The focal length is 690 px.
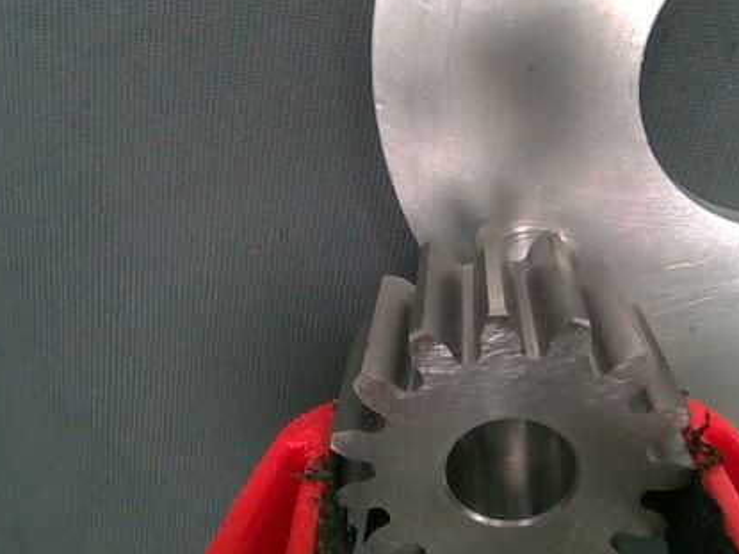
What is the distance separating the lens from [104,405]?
0.164m

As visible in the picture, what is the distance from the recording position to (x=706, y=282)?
4.45 inches

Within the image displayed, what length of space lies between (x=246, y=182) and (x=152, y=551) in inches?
4.15

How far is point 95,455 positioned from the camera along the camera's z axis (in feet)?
0.564

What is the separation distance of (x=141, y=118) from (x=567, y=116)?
0.078m

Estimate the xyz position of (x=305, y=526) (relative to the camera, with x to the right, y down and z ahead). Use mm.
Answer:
(-6, 26, 72)

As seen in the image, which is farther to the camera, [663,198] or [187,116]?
[187,116]

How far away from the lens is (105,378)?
16.1 cm

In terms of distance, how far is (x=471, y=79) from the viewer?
107 millimetres

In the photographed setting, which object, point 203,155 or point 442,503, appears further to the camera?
point 203,155

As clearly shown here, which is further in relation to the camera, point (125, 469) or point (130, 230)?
point (125, 469)

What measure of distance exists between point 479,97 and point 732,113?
42 millimetres

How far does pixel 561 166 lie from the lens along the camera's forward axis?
0.360ft

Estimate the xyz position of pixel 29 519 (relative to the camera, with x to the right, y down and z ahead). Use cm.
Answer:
(-8.7, 6.2, 18.6)

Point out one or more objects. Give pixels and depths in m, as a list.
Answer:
- steel planetary gear (504, 465): 0.085 m
- shiny carrier disc (576, 82): 0.104 m

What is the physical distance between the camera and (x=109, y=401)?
164mm

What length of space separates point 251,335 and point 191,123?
0.045 m

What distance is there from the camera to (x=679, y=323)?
117mm
